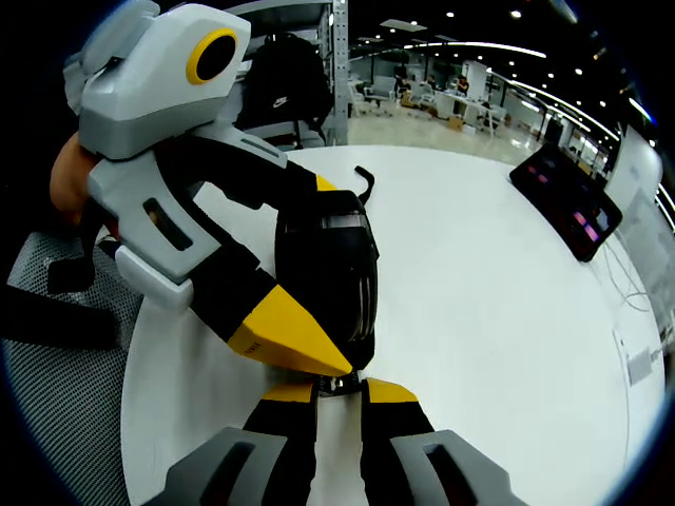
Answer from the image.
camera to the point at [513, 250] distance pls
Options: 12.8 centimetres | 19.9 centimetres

19.9 centimetres

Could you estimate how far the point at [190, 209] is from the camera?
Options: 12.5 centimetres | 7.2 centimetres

7.2 centimetres

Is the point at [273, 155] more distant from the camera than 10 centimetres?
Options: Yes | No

Yes

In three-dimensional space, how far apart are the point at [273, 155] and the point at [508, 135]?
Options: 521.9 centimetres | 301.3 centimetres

521.9 centimetres

